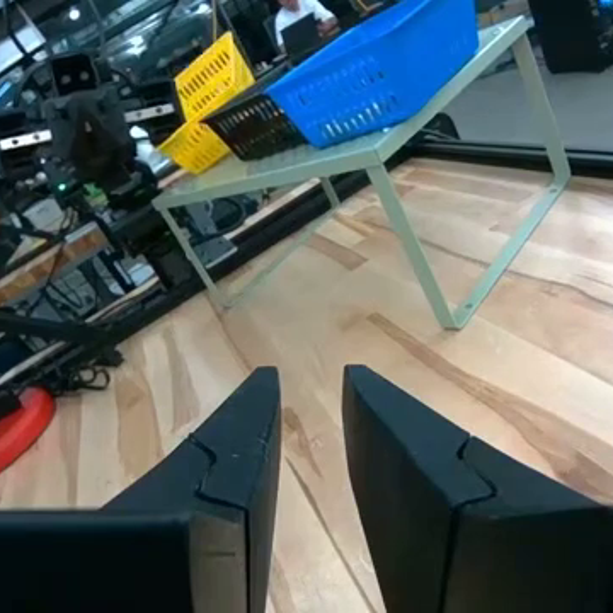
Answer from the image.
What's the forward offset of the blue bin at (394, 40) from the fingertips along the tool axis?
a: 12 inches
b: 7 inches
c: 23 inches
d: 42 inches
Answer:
a
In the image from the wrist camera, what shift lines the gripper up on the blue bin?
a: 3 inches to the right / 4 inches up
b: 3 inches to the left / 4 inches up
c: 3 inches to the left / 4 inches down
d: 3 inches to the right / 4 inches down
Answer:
a
